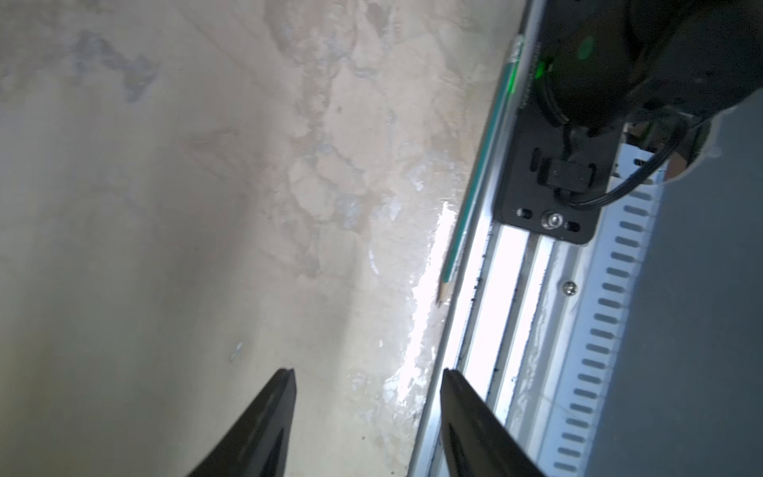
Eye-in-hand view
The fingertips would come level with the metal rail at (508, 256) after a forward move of 10.2 cm.
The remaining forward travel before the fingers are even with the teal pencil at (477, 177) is 12.2 cm.
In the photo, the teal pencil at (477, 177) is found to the right of the gripper.
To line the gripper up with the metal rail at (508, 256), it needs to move 9.7 cm to the right.
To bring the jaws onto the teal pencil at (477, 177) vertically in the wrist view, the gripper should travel 3.6 cm up.
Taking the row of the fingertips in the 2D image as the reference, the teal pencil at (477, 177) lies above it.
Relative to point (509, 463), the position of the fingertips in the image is higher.
